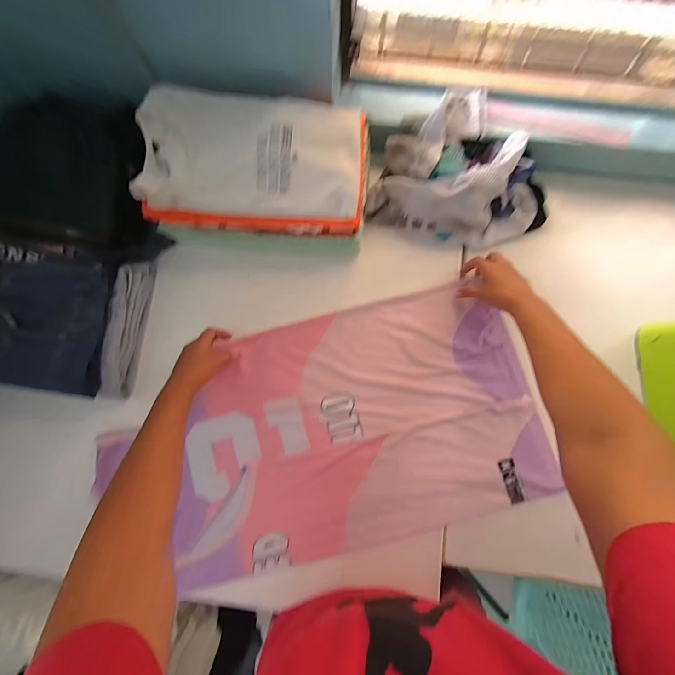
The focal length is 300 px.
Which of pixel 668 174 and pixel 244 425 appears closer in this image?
pixel 244 425

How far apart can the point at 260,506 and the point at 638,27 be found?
965 millimetres

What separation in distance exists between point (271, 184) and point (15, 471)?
25.74 inches

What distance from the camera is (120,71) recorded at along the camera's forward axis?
1.483 feet

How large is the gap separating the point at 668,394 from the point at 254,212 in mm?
686

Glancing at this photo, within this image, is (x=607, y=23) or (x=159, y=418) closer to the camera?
(x=159, y=418)

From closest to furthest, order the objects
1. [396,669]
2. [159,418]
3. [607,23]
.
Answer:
[396,669] < [159,418] < [607,23]

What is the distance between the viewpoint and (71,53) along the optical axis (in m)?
0.445

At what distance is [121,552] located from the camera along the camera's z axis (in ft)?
0.901

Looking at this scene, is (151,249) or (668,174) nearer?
(151,249)

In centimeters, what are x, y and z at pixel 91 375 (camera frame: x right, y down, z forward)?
(-37.8, 5.8, 46.1)

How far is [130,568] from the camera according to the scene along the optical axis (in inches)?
10.77

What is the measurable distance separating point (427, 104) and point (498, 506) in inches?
27.04

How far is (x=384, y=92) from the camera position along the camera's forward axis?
1.781ft

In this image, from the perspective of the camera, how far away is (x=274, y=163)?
43.0cm

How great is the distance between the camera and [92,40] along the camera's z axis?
0.422 m

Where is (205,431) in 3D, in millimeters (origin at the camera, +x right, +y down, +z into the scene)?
(-220, 156, 500)

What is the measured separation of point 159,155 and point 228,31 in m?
0.194

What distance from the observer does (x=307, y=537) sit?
47.4 centimetres

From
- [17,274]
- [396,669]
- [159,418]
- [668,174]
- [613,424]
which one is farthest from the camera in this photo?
[668,174]

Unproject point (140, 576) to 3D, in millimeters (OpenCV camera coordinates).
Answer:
(-181, 219, 276)

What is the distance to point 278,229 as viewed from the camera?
1.604ft

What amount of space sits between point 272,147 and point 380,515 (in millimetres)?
571
